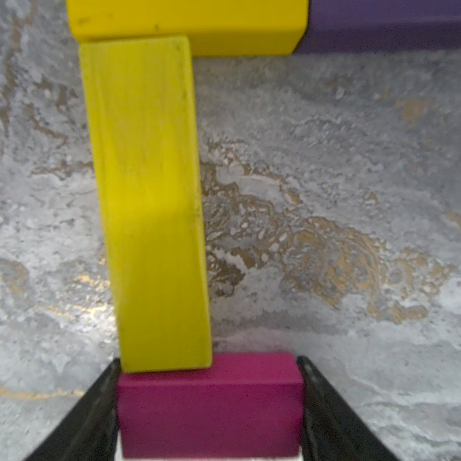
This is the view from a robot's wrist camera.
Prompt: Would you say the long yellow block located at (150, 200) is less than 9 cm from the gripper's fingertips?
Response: yes

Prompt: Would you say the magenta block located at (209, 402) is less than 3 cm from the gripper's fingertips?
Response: yes

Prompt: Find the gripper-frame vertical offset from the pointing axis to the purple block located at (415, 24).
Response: up by 10.1 cm

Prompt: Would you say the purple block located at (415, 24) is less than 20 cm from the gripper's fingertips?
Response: yes

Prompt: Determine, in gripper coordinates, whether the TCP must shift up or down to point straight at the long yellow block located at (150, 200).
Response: up

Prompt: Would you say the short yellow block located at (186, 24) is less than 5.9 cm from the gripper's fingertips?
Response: no

